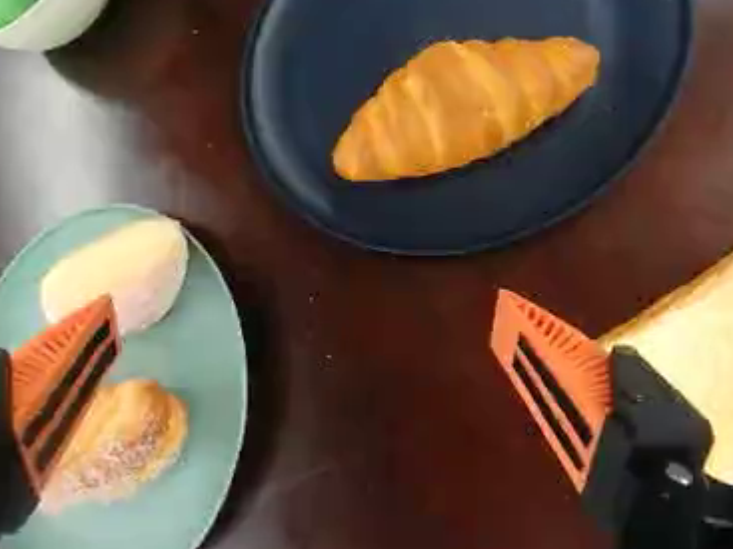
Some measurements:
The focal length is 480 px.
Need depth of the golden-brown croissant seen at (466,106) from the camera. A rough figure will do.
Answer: 0.24m.
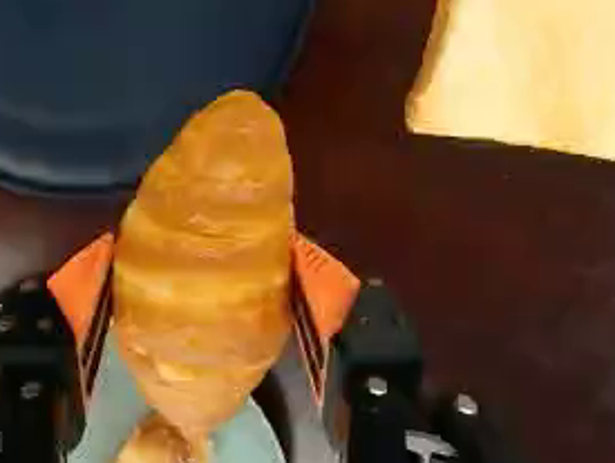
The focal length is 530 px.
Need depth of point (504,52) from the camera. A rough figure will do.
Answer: 0.24m.
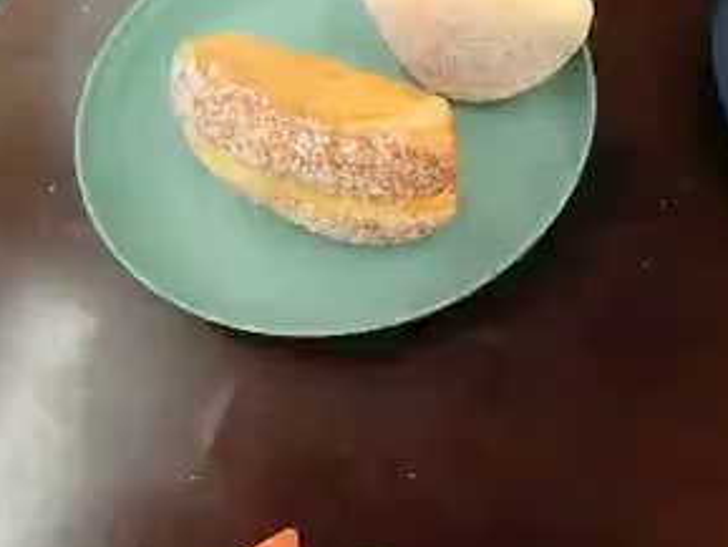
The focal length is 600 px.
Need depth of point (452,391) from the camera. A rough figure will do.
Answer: 0.27m.
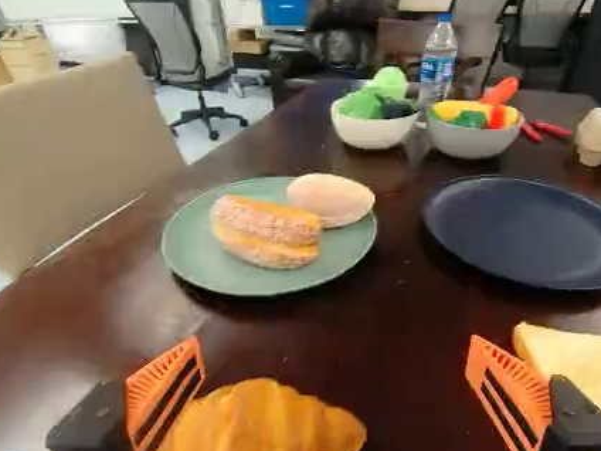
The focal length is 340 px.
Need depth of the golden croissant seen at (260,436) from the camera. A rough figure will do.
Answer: 0.18m.
